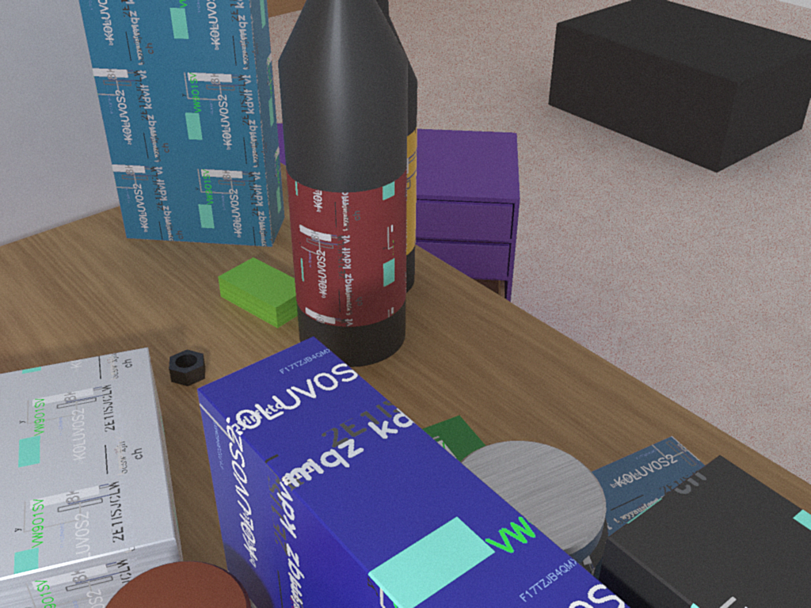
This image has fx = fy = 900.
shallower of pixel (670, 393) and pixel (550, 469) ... Pixel (550, 469).
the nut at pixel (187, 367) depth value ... 27 inches.
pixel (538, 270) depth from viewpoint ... 97 inches.
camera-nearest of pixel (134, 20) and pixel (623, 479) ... Pixel (623, 479).
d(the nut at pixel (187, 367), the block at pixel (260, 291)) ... 4 inches.
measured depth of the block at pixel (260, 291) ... 30 inches.
